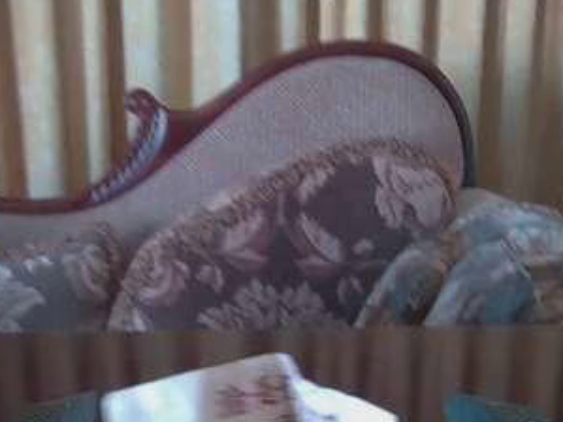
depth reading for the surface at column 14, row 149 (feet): 7.6
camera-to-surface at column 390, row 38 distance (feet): 7.7
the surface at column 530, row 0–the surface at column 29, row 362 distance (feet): 7.1
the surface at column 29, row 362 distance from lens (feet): 1.9
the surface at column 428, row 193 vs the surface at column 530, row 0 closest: surface at column 428, row 193
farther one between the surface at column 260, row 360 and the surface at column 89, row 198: surface at column 89, row 198
